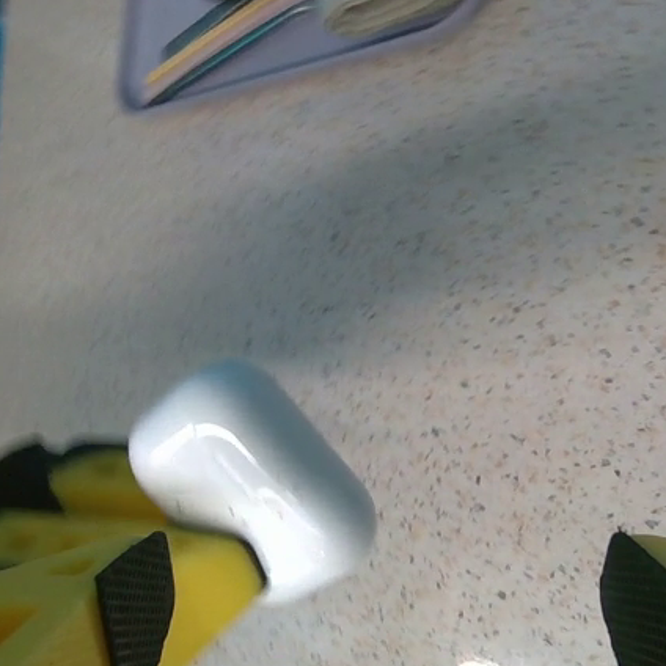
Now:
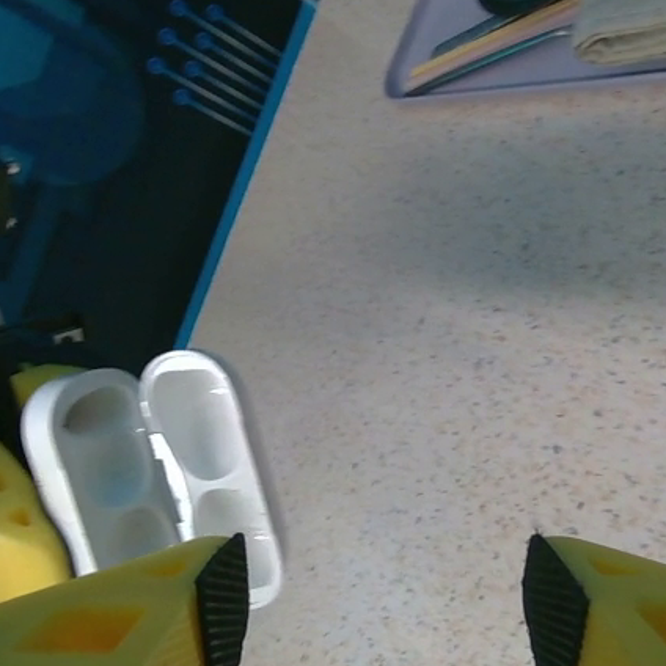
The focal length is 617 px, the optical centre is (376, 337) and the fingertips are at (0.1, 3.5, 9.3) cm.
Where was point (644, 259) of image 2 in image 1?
[459, 220]
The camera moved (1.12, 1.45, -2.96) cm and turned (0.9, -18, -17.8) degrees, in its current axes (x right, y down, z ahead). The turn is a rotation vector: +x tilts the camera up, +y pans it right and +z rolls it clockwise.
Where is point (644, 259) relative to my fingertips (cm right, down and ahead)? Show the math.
In image 1: (459, 220)
Lens distortion: small
Without the rotation = (459, 220) rotated by (-0.9, 18, 17.8) degrees = (704, 284)
Disparity in x = 704 − 644 = 60 px
Pixels from centre = 704 − 376 = 328 px
Depth = (focal length × move right − pixels from centre × move ahead) ÷ disparity = (617 × 1.12 − 328 × (-2.96)) ÷ 60 = (691.04 − (-970.88)) ÷ 60 = 1661.92 ÷ 60 = 27.7 cm
Right of the camera = (x − centre x) × depth ÷ focal length = (644 − 376) × 27.7 ÷ 617 = 12.0 cm
Down from the camera = (y − centre y) × depth ÷ focal length = (259 − 337) × 27.7 ÷ 617 = -3.5 cm
From the fingertips = (right, down, depth) − fingertips = (12.0, -3.5, 27.7) − (0.1, 3.5, 9.3) = (11.9, -7.0, 18.4) cm
Would the fingertips close on that exact spot? no
